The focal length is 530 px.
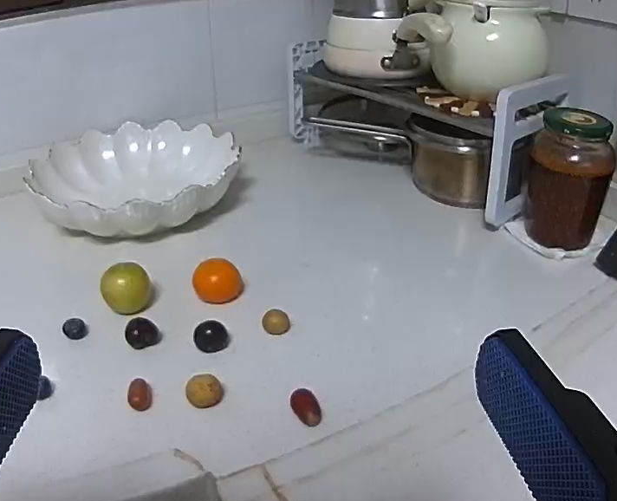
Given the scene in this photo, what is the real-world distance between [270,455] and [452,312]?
0.737ft

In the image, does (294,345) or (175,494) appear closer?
(175,494)

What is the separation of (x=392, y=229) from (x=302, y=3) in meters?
0.446

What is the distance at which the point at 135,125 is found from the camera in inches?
29.82

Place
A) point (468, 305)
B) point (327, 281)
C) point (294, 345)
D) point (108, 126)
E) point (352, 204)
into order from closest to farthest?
point (294, 345), point (468, 305), point (327, 281), point (352, 204), point (108, 126)

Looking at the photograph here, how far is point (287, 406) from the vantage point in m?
0.394

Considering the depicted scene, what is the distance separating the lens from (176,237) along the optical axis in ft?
2.011

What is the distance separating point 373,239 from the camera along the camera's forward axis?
607 mm

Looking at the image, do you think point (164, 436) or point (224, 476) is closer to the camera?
point (224, 476)

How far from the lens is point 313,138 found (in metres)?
0.882

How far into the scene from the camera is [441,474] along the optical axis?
335mm

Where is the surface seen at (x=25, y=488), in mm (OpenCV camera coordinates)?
(-188, 172, 307)

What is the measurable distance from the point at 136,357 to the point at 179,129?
426mm

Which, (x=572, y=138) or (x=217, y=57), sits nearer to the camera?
(x=572, y=138)

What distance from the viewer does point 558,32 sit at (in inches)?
24.24

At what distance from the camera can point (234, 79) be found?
0.830m

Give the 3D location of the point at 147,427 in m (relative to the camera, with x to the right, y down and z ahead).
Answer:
(-0.115, 0.134, 0.369)

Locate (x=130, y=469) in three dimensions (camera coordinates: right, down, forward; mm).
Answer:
(-118, 155, 335)

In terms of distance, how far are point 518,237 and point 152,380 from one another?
0.428m

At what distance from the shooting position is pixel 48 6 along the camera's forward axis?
681mm

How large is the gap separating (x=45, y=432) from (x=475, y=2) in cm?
60.8

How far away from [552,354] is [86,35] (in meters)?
0.710

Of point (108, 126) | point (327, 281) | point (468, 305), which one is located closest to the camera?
point (468, 305)
